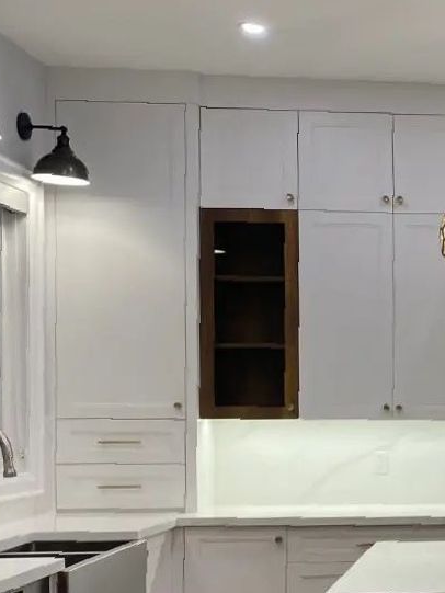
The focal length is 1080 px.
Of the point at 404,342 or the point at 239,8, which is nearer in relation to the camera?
the point at 239,8

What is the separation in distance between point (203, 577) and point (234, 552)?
0.17 metres

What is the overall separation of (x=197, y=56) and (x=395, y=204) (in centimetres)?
114

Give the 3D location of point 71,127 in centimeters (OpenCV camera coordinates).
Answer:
(-69, -77, 508)

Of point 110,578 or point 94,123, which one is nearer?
point 110,578

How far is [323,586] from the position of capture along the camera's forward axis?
472 centimetres

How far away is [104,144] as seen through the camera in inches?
199

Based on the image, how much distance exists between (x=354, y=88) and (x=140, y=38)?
1.11m

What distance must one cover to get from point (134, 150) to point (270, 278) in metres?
0.86

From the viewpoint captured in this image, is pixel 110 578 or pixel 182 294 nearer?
pixel 110 578

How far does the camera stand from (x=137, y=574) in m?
4.21

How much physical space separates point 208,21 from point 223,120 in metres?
0.77

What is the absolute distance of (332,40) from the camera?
4.60 meters

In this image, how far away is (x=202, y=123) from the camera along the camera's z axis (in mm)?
5120

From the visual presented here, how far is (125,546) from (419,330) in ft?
5.89

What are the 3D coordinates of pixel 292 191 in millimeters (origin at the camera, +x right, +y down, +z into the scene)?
(329, -491, 5125)

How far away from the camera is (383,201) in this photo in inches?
202

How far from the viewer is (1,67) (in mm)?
4633

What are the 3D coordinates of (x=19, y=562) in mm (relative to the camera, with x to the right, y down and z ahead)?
(-627, 820, 3293)

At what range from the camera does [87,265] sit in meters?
5.00

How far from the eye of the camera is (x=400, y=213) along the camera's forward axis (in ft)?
16.8
